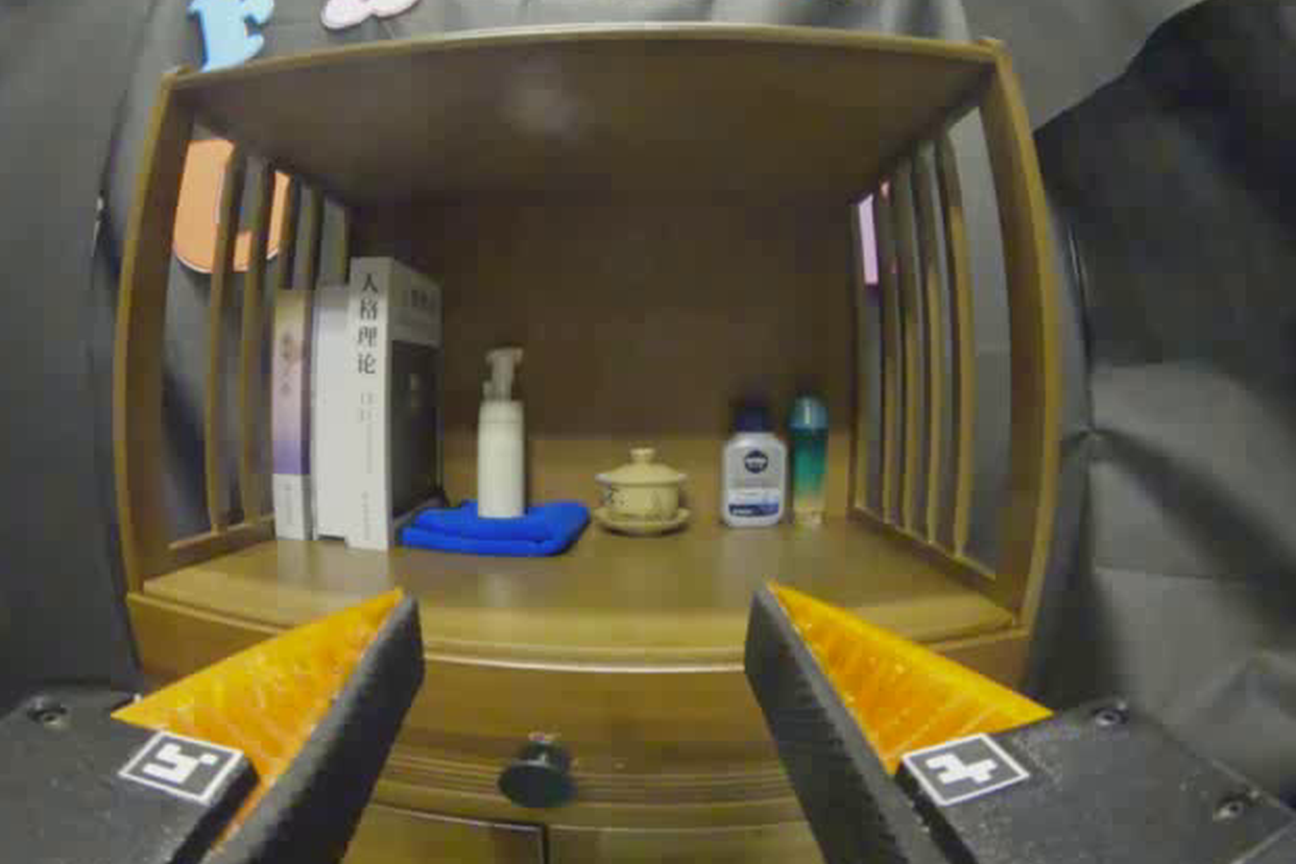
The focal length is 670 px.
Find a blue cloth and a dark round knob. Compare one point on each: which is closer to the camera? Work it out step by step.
Blue cloth: at (537, 535), depth ≈ 51.8 cm
Dark round knob: at (537, 785), depth ≈ 26.1 cm
Compare the depths: 26.1 < 51.8
Closer to the camera: dark round knob
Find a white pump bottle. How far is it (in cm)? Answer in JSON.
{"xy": [499, 414], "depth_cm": 62.8}
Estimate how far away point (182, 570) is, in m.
0.375
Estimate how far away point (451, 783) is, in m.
0.289
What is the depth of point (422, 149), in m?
0.528
